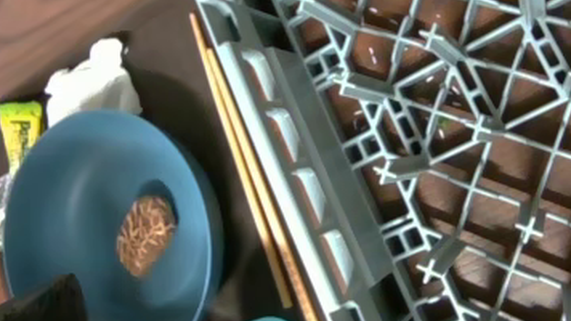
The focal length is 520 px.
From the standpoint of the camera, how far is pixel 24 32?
52.4 cm

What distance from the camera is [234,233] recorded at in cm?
41.5

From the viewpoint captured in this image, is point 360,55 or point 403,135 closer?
point 403,135

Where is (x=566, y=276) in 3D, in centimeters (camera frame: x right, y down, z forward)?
(17.0, 7.1, 30.1)

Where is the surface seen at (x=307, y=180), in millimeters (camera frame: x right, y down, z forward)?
(13, 11, 301)

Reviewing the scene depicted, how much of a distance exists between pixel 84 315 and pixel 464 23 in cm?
28.6

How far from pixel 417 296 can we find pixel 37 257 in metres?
0.318

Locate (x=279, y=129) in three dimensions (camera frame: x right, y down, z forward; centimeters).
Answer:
(-0.2, -1.8, 30.3)

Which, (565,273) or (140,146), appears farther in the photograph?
(140,146)

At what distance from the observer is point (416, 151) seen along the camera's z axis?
338mm

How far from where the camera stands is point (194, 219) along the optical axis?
426 mm

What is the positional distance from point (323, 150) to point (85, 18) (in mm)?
281

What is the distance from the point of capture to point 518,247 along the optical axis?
0.305 meters

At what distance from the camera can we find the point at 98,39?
0.474 m

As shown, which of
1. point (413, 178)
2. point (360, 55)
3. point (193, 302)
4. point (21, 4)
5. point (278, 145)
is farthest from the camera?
point (21, 4)

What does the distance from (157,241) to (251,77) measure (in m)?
0.180

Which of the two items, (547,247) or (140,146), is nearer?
(547,247)

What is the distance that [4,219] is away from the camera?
1.505ft

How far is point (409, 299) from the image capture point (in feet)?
1.108

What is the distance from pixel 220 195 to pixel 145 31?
0.155 m

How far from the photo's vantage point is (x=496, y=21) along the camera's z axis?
308 mm

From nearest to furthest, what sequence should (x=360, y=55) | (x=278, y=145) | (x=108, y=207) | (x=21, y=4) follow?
(x=278, y=145)
(x=360, y=55)
(x=108, y=207)
(x=21, y=4)

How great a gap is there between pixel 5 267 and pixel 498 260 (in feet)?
1.259
